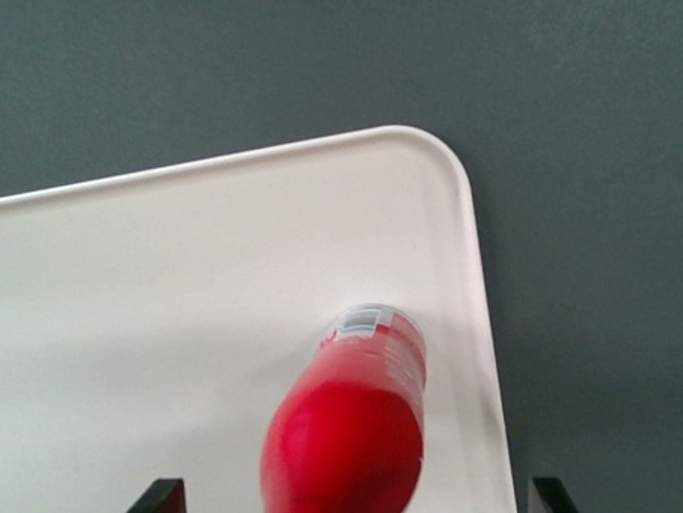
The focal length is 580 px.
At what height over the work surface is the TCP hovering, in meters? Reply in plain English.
The tool tip's height over the work surface is 0.136m.
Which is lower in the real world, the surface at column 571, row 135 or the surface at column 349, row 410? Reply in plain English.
The one that's lower is the surface at column 571, row 135.
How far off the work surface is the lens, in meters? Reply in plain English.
The camera is 0.279m above the work surface.
